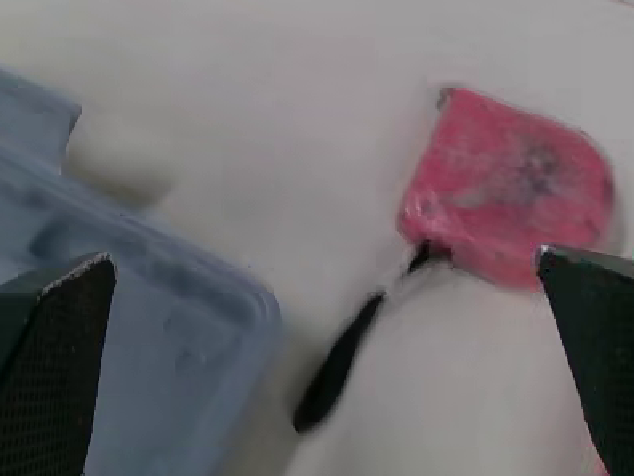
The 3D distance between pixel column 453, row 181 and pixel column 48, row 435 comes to 144 mm.
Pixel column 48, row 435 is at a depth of 72 mm.
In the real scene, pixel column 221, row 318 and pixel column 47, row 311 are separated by 92 mm, point to point.
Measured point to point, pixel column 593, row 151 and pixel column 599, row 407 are 132 mm apart.
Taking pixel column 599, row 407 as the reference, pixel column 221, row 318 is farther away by 77 mm.
